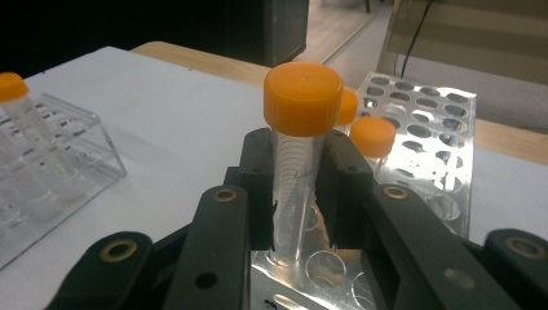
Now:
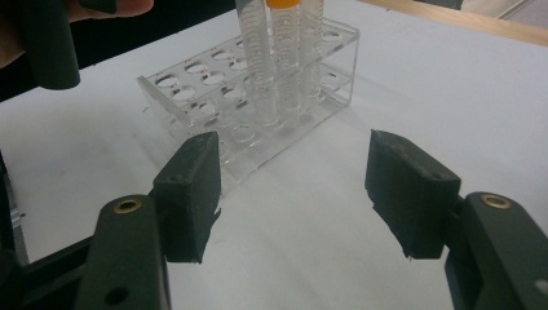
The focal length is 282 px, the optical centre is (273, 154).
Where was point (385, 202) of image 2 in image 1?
on the gripper
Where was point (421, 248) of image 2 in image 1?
on the gripper
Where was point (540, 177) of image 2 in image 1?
hidden
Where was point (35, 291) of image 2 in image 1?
on the gripper
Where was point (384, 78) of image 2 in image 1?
[168, 140]
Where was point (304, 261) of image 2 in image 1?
out of view
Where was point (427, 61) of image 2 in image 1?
[209, 119]
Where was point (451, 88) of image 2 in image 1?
[222, 143]
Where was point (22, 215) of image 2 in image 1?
out of view
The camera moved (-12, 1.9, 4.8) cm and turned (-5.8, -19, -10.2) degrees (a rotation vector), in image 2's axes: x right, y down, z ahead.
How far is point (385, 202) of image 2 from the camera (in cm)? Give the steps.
Same point in image 1: it moves with the camera, so can't triangulate
Depth: about 9.3 cm
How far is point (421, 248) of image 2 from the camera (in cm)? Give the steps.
Same point in image 1: it moves with the camera, so can't triangulate
Depth: about 8.0 cm
